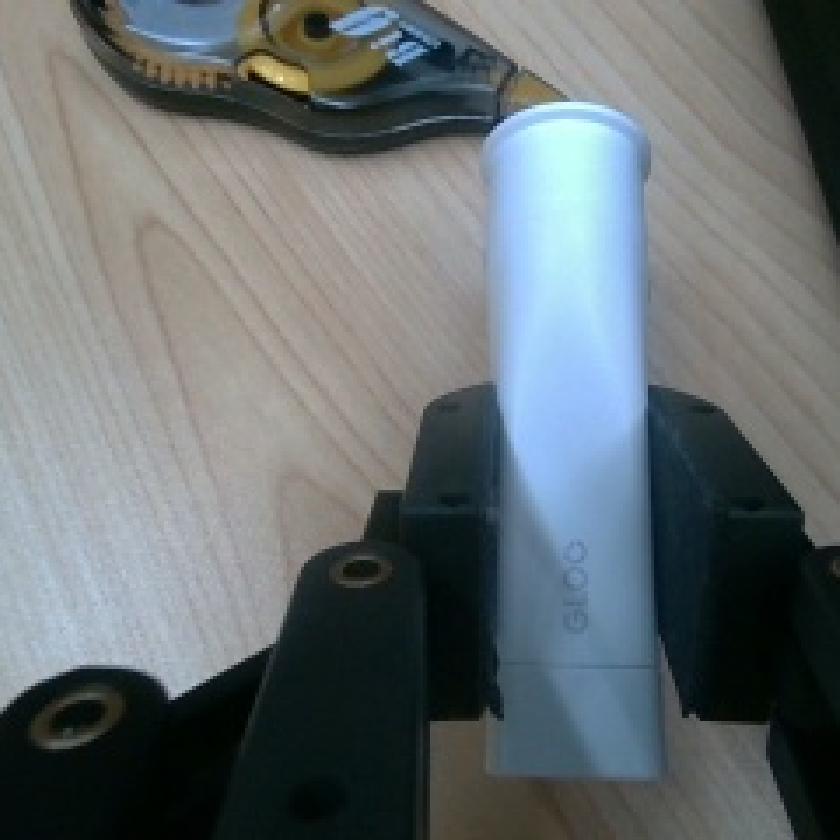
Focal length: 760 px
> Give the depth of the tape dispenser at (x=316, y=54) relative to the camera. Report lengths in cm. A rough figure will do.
14
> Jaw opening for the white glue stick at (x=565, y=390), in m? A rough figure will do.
0.02
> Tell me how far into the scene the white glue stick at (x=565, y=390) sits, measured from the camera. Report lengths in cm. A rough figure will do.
9
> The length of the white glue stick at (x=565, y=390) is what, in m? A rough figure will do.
0.08
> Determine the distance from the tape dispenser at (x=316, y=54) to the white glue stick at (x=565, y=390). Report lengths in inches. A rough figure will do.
4
